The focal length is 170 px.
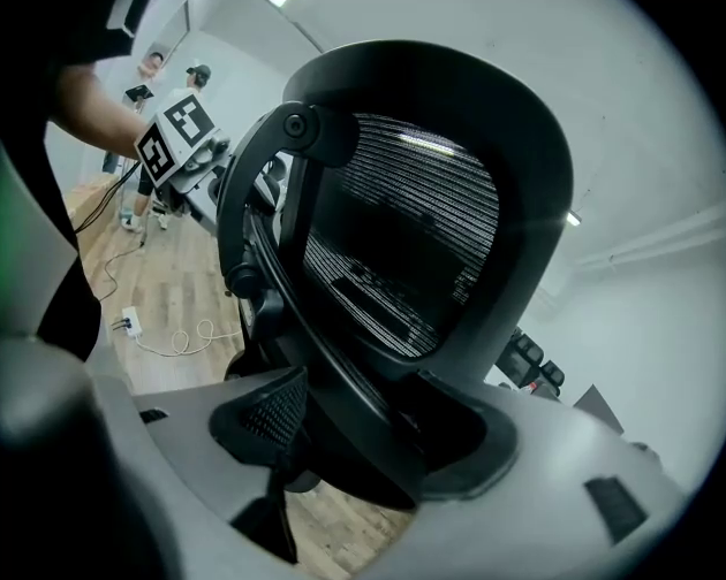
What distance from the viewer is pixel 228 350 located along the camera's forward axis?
976 millimetres

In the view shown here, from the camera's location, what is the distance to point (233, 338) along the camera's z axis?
106.0 centimetres

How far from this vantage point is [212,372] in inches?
31.52

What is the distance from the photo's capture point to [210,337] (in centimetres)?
94.8

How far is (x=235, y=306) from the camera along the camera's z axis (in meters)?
1.279

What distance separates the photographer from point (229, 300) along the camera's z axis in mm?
1282

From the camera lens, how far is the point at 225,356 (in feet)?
3.056
